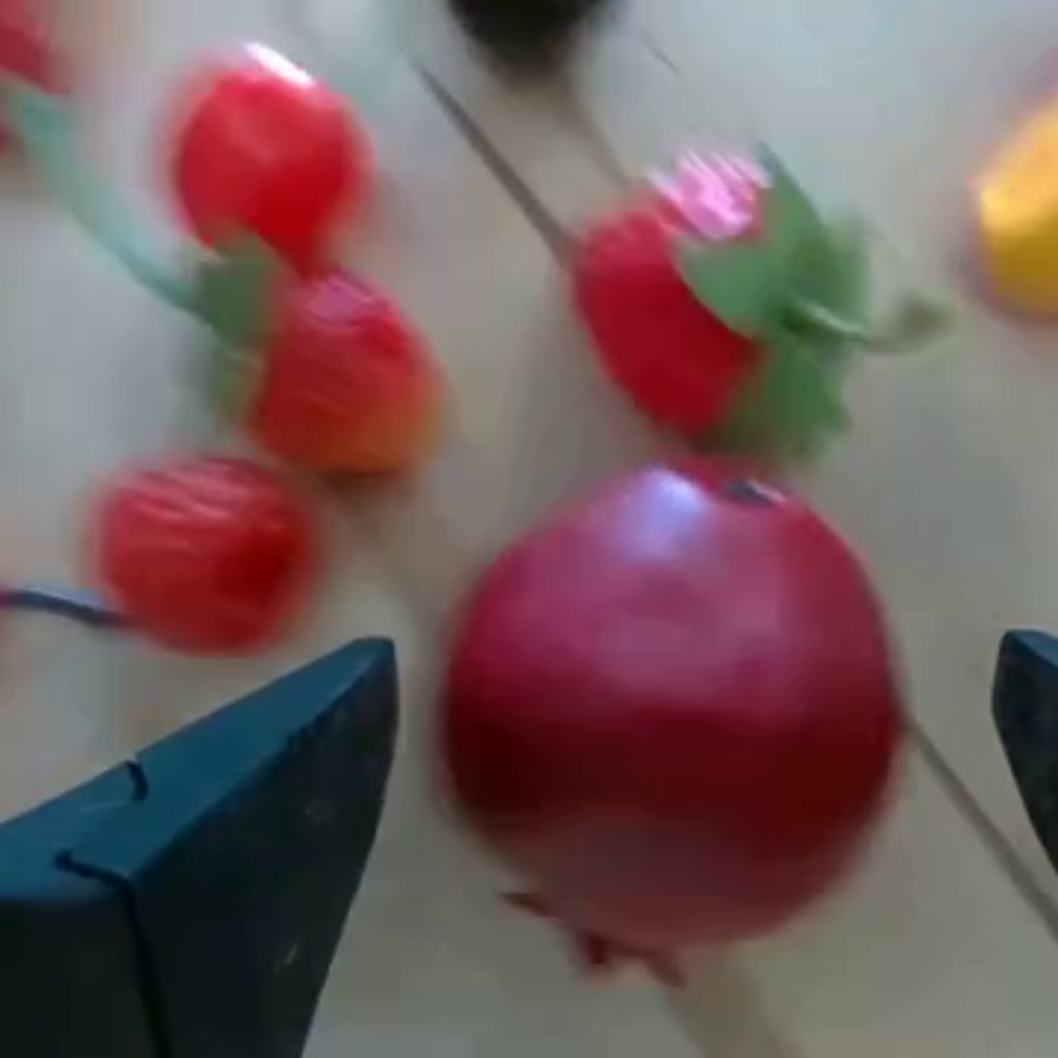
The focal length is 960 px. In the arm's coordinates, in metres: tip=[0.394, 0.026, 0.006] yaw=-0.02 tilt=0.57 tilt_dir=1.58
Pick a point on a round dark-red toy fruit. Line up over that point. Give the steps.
Round dark-red toy fruit: pixel (671, 736)
Going straight down, the gripper lands at: (720, 688)
Offset right in the image ≈ -0.007 m
Offset up in the image ≈ -0.004 m
Image right, in the arm's axes = (cos(yaw), sin(yaw)) = (cos(-0.02), sin(-0.02)) = (1.000, -0.020)
Image up, in the arm's axes = (-sin(yaw), cos(yaw)) = (0.020, 1.000)
Move = offset right * image right + offset up * image up = -0.007 * (1.000, -0.020) + (-0.004) * (0.020, 1.000) = (-0.007, -0.004) m
New position = tip + move = (0.394, 0.026) + (-0.007, -0.004) = (0.387, 0.022) m
Length of the move = sqrt((-0.007)^2 + (-0.004)^2) = 0.008 m
Lined up before the move (within 0.02 m)? 0.008 < 0.02, so yes
